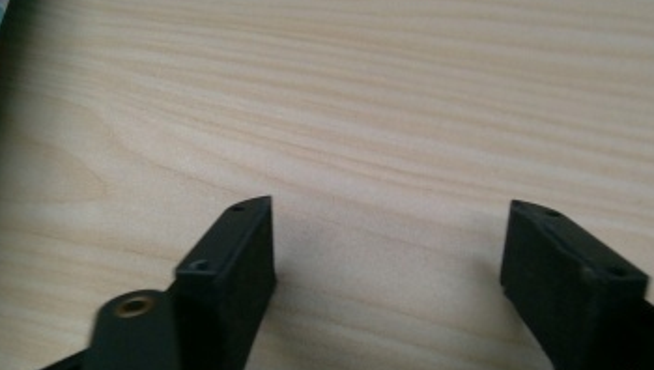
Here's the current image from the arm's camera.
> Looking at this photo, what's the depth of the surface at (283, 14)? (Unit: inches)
6.6
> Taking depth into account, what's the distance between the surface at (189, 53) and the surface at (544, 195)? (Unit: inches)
5.2
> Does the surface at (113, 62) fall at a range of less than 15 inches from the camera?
yep
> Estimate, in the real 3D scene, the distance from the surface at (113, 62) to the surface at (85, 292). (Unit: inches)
3.5
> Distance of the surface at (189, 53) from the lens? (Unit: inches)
6.1
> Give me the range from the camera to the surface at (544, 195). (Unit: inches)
4.6
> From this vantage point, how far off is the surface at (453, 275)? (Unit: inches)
4.1
